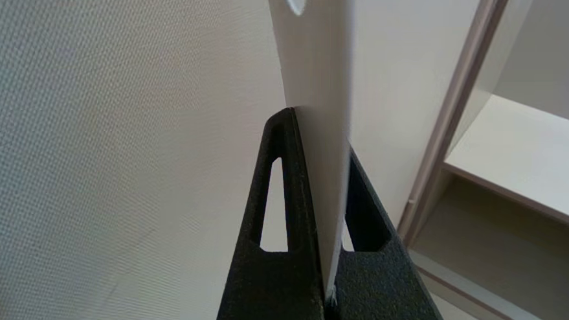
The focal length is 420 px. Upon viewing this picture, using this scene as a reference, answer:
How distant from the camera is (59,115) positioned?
0.484ft

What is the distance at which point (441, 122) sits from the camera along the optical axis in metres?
0.84

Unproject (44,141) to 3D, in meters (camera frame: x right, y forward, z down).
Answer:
(-0.087, 0.147, -0.007)

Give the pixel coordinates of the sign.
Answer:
(318,98)

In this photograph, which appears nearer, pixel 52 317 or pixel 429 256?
pixel 52 317

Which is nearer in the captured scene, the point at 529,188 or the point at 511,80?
the point at 529,188

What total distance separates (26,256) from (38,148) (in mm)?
46

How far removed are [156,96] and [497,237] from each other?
46.61 inches

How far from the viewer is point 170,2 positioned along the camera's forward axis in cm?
16.8

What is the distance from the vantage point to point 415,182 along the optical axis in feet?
3.06

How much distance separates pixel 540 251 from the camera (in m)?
1.14

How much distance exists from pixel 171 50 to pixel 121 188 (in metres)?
0.07

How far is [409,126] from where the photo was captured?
26.72 inches

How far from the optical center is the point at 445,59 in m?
0.69

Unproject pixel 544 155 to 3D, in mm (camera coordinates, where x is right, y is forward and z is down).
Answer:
(592, 987, -12)

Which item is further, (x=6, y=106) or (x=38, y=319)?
(x=38, y=319)

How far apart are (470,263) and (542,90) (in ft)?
1.59

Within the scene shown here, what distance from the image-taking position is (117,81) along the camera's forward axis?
0.533 ft
